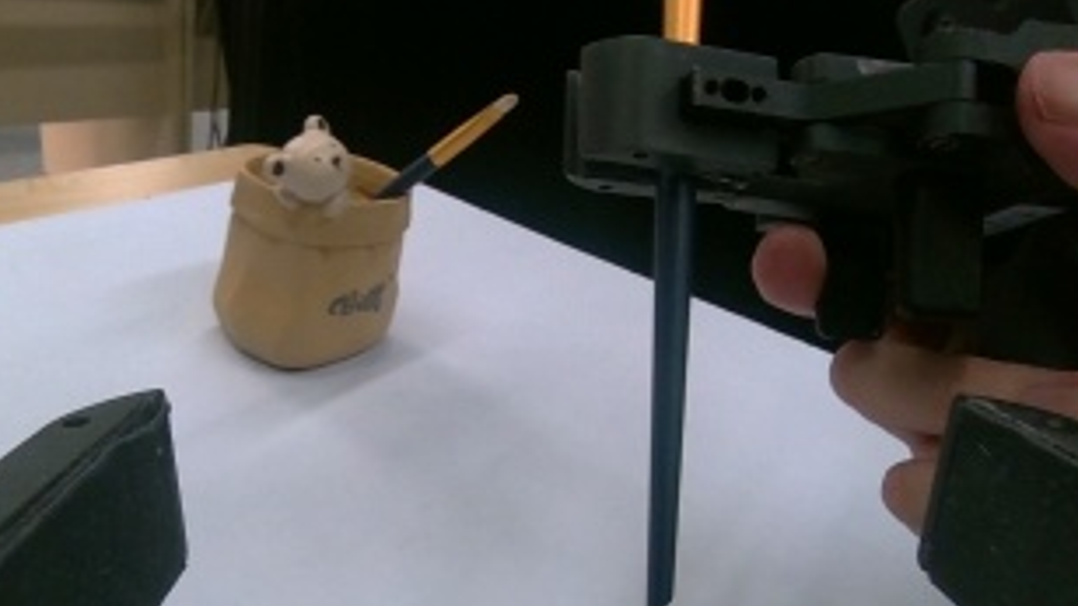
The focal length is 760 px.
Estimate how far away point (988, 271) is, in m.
0.173
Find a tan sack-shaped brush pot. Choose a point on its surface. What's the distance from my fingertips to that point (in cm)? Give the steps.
Where the fingertips would meet: at (539, 423), depth ~ 11.2 cm
Tan sack-shaped brush pot: at (309, 267), depth ~ 31.4 cm
Forward = object depth - fingertip depth = 31.4 - 11.2 = 20.2 cm
Right of the fingertips ~ -7.7 cm
Down from the fingertips ~ -6.1 cm
Straight-line distance = sqrt(forward**2 + right**2 + down**2) = sqrt(20.2**2 + (-7.7)**2 + (-6.1)**2) = 22.5 cm
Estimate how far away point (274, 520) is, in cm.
26.1
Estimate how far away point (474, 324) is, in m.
0.412
